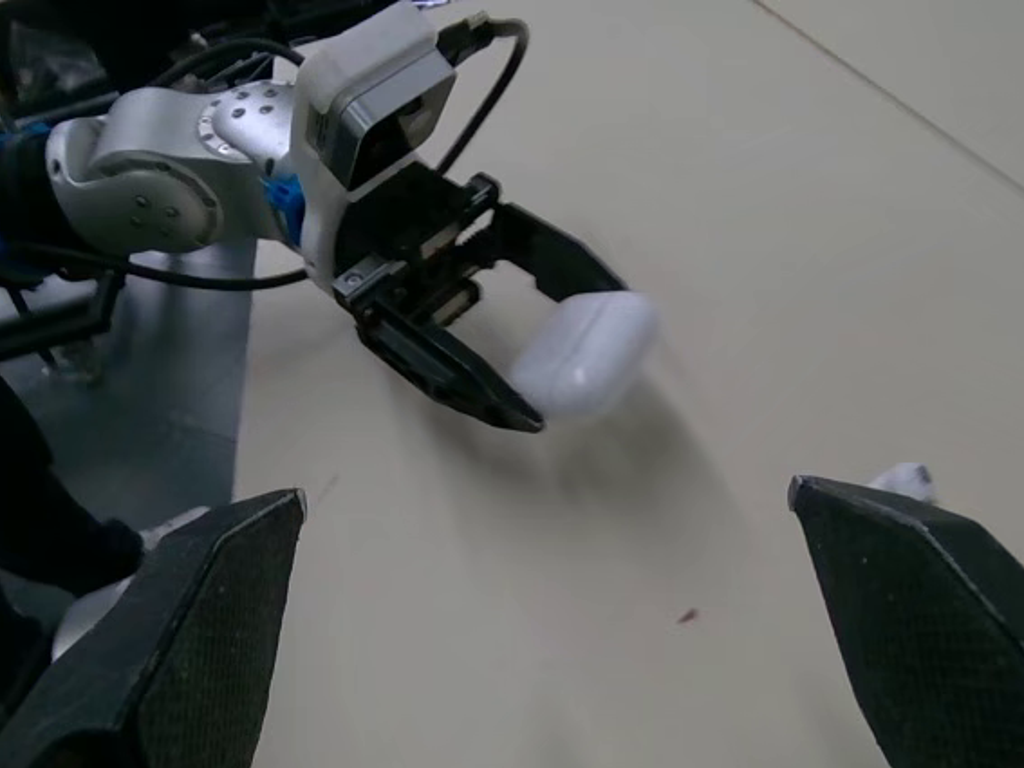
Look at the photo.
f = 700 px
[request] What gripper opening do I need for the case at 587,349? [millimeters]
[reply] 55 millimeters.
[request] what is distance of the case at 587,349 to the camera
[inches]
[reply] 9.3 inches.
